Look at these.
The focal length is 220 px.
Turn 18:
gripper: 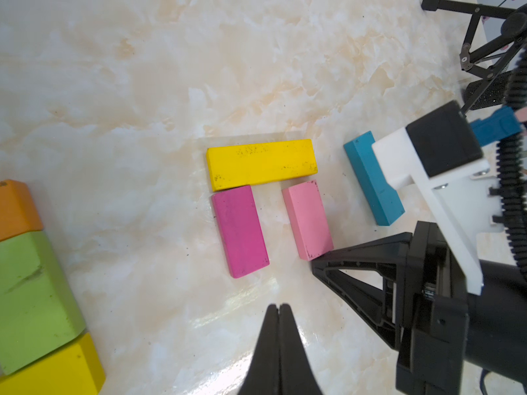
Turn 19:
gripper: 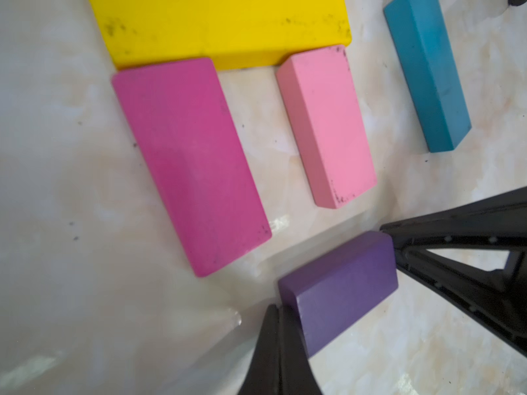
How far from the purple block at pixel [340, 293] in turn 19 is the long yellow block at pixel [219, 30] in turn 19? The distance separating the long yellow block at pixel [219, 30] in turn 19 and the purple block at pixel [340, 293] in turn 19 is roughly 9.8 cm.
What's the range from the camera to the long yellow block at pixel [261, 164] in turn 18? The estimated depth of the long yellow block at pixel [261, 164] in turn 18 from the camera is 17.3 cm.
